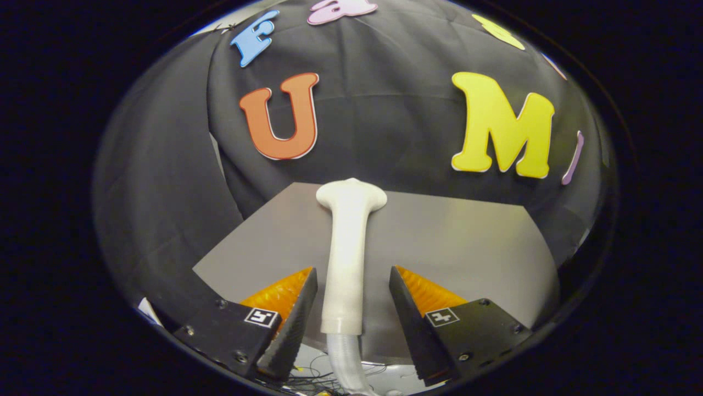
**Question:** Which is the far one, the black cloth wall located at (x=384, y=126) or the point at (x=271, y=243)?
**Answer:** the black cloth wall located at (x=384, y=126)

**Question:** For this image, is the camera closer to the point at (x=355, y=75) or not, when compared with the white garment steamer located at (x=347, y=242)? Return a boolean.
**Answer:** false

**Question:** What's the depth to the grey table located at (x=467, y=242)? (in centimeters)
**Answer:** 19.4 centimeters

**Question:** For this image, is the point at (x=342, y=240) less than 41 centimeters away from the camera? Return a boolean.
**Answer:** true

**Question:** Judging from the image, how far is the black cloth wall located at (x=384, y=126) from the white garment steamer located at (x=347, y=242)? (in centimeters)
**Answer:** 34.6 centimeters

